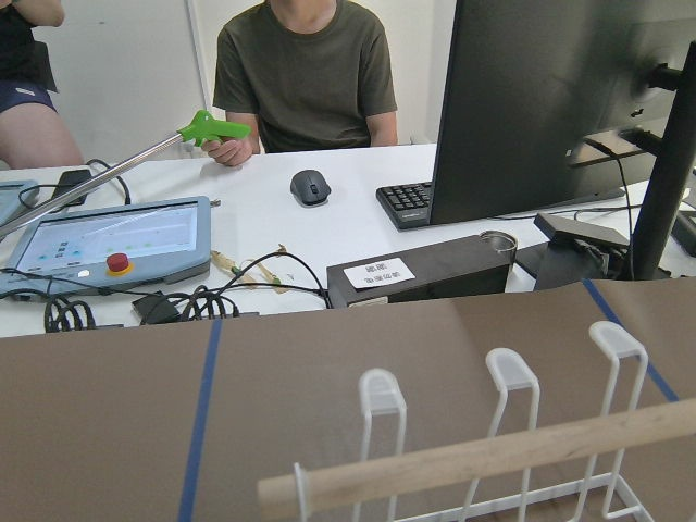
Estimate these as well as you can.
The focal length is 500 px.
Query: Estimate the distance between the camera and the point at (74, 420). Answer in centimetres. Roughly is fine.
Result: 42 cm
Query: Estimate the distance between the camera and the point at (303, 246). Answer in centimetres. Roughly is fine.
Result: 83 cm
Query: Estimate the distance between the camera and the point at (206, 507). Answer in centimetres. Roughly is fine.
Result: 36 cm
Query: Estimate the distance between the camera and the point at (457, 173). Answer in centimetres. Roughly is fine.
Result: 58 cm
Query: Estimate the distance between the camera and the point at (647, 222). Answer in centimetres. Roughly is fine.
Result: 63 cm
Query: Estimate the distance between the camera and the point at (529, 378). Answer in centimetres. Roughly is fine.
Result: 24 cm
Query: Tell me how far into the scene the point at (630, 305) sits, measured from the camera. Answer in centimetres. Roughly is fine.
Result: 53 cm
